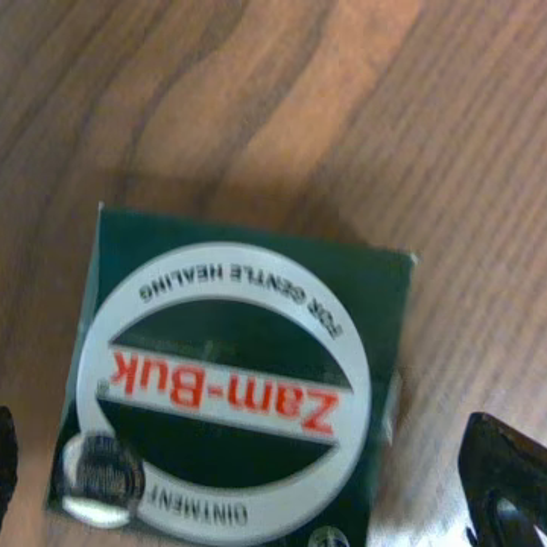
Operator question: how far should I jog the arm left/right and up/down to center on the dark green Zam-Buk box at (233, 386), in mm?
1 millimeter left, then 14 millimeters up
